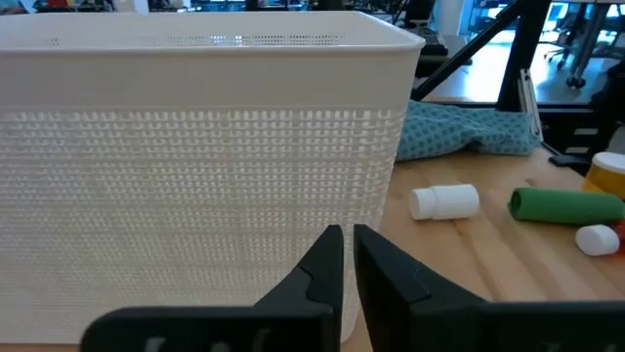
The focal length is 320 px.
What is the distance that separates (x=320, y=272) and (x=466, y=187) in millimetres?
342

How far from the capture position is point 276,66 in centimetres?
12.0

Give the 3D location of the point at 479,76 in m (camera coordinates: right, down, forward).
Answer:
(0.462, -0.288, 0.880)

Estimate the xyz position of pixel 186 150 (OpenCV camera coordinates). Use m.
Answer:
(-0.058, -0.013, 0.141)

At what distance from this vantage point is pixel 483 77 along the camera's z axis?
86.6 cm

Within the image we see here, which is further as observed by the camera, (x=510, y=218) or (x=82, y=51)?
(x=510, y=218)

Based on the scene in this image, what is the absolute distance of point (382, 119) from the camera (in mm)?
134

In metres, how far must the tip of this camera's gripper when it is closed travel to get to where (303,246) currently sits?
0.07

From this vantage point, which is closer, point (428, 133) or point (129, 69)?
point (129, 69)

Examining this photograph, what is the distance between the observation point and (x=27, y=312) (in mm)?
214

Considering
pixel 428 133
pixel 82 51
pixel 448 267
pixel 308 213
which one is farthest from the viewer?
pixel 428 133

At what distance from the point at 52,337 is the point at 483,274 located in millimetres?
365

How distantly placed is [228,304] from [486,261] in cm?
25.4

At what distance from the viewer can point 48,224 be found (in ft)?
0.55

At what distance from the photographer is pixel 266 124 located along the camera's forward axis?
0.13 m

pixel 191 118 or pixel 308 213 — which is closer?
pixel 191 118

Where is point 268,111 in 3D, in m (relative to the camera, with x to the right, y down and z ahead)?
(-0.019, -0.028, 0.131)

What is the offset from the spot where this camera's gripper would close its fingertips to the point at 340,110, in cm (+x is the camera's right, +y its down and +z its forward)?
(0.0, -4.8, 2.1)

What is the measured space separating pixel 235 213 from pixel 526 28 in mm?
665

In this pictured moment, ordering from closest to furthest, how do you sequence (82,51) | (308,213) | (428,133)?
(82,51) → (308,213) → (428,133)

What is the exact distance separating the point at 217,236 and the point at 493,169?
0.45 m

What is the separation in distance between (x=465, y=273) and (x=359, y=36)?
25.9 centimetres

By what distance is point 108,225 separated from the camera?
0.17 m

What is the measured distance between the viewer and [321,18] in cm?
35.5

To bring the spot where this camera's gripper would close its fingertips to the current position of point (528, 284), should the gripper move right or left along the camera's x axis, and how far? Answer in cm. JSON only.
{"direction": "right", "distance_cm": 18.8}

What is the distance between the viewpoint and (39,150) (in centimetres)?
14.0

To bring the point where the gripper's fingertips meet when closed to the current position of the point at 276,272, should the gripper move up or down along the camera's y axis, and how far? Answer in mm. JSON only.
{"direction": "down", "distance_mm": 36}
